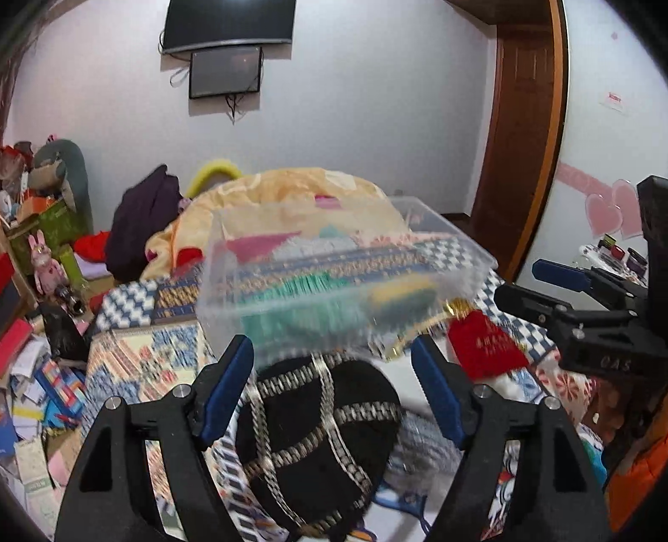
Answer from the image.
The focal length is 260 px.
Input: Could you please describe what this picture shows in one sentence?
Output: A cluttered room is seen from behind black and blue gripper fingers, with a clear plastic bin, a black item with patterned bands and a small red pouch lying on patterned fabrics, and a dark screen on the wall behind.
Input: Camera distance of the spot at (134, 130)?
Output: about 101.0 cm
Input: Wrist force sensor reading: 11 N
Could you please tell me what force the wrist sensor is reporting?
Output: 11 N
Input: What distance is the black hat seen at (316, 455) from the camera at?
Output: about 10.9 cm
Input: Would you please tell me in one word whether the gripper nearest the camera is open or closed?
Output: Open
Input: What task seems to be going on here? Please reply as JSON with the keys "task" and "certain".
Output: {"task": "possibly picking up or sorting items around a clear plastic bin", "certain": false}
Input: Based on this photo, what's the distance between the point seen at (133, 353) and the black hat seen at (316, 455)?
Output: about 20.3 cm
